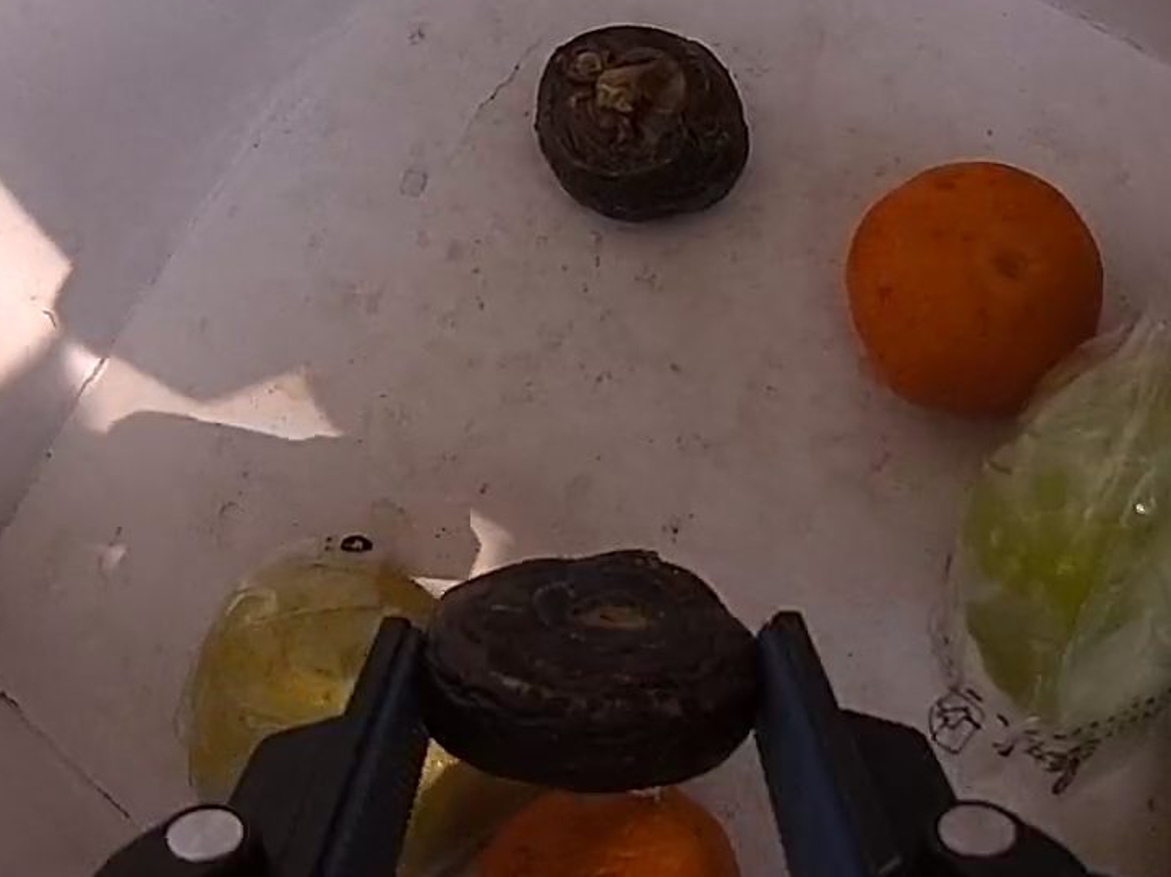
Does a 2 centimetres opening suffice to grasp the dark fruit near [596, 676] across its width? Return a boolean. False
